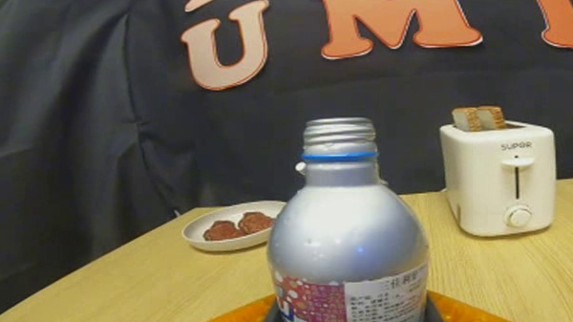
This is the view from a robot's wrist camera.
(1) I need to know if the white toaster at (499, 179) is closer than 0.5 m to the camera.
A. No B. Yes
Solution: B
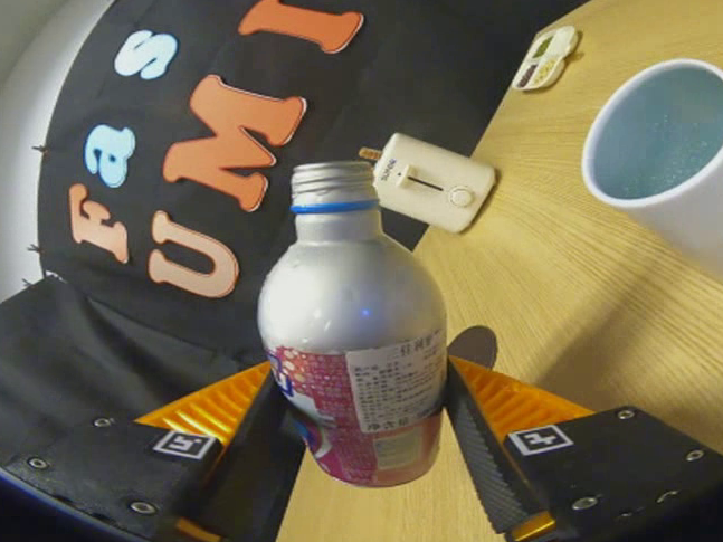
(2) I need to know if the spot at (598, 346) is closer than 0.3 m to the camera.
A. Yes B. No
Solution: A
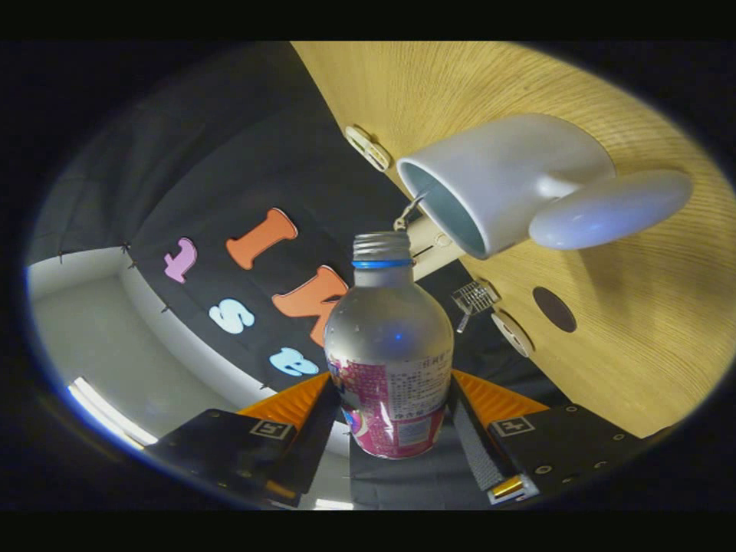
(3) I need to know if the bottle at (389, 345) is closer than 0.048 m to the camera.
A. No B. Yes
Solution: A
